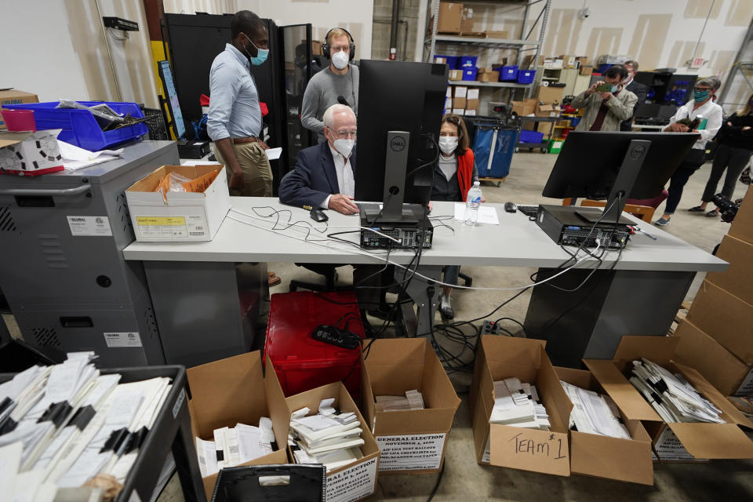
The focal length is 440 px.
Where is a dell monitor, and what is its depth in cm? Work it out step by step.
Position in the image: (398, 135)
Endpoints: (388, 221), (405, 63)
Span in pixels = sqrt((405 - 388)^2 + (221 - 63)^2) = 159 px
Actual span: about 53.9 cm
Depth = focal length * actual span / span in pixels = 440 * 53.9 / 159 = 149.2 cm
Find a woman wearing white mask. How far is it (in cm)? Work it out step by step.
Position in the image: (453, 185)
Endpoints: (449, 318), (455, 114)
Span in pixels = sqrt((455 - 449)^2 + (318 - 114)^2) = 204 px
Actual span: about 108.2 cm
Depth = focal length * actual span / span in pixels = 440 * 108.2 / 204 = 233.4 cm
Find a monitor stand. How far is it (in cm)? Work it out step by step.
Position in the image: (394, 186)
Endpoints: (392, 223), (398, 131)
Span in pixels = sqrt((398 - 392)^2 + (223 - 131)^2) = 92 px
Actual span: about 32.8 cm
Depth = focal length * actual span / span in pixels = 440 * 32.8 / 92 = 156.9 cm
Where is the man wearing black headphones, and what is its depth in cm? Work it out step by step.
Position in the image: (332, 82)
Endpoints: (318, 141), (348, 33)
Span in pixels = sqrt((348 - 318)^2 + (141 - 33)^2) = 112 px
Actual span: about 78.9 cm
Depth = focal length * actual span / span in pixels = 440 * 78.9 / 112 = 310.0 cm
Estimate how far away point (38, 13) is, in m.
2.085
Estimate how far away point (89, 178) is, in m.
1.347
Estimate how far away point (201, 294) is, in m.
1.587
